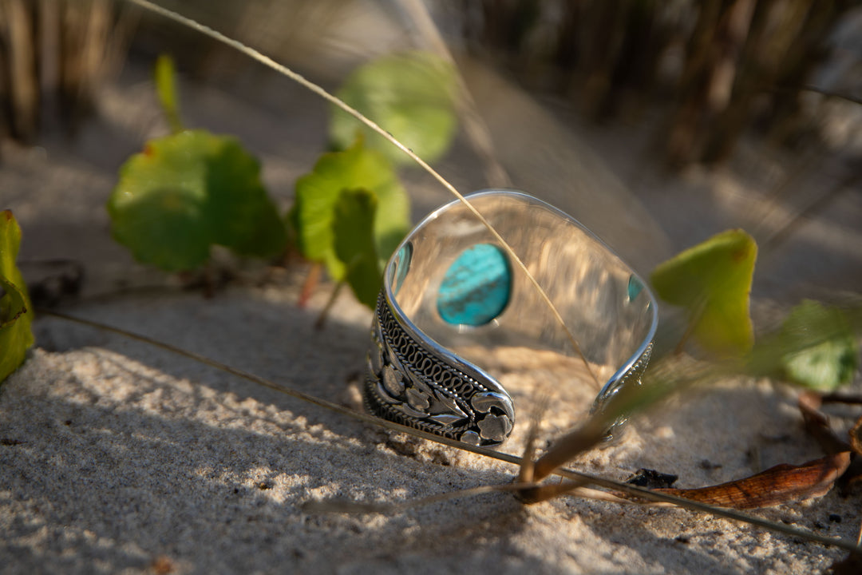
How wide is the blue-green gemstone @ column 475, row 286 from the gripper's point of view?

1.7 cm

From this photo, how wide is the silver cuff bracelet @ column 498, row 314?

5.7 cm

